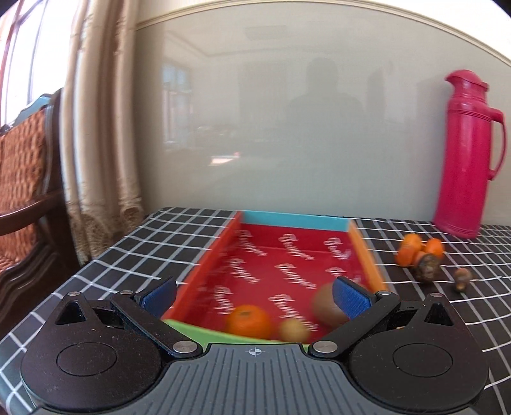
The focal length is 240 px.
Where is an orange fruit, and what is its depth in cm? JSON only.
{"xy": [249, 320], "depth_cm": 17.3}
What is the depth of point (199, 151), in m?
0.554
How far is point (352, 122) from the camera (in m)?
0.470
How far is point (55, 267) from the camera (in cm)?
49.5
